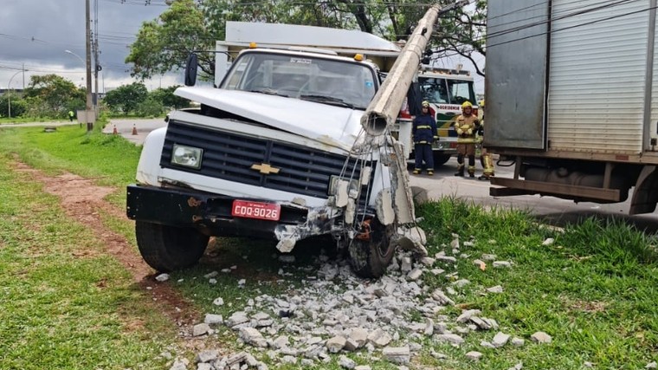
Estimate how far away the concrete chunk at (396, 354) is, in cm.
381.1
